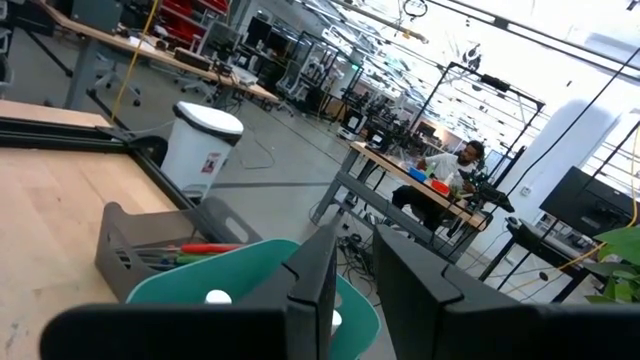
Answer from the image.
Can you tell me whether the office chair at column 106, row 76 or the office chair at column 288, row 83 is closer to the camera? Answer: the office chair at column 106, row 76
